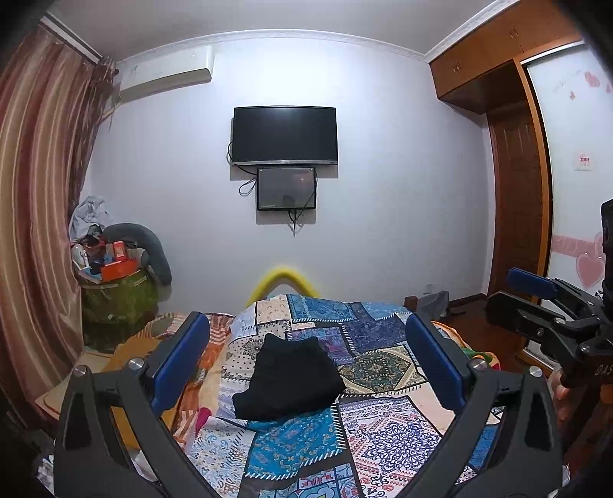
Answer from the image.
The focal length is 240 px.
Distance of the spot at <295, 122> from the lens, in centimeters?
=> 148.5 cm
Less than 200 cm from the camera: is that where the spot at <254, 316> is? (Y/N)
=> Y
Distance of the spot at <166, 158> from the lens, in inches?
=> 56.9 in
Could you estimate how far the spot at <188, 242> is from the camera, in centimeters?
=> 156.3 cm
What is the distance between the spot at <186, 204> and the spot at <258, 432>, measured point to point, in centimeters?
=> 154.1 cm
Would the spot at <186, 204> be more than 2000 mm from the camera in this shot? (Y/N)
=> N
